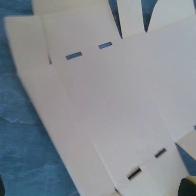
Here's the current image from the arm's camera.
Prompt: The sheet near (129, 100): how far in front of the fingers, along the direction the hand points in metres? Digits only.
Response: 0.150

Prompt: Would you need to slide right to line up with the sheet near (129, 100)? Return a boolean.
Response: true

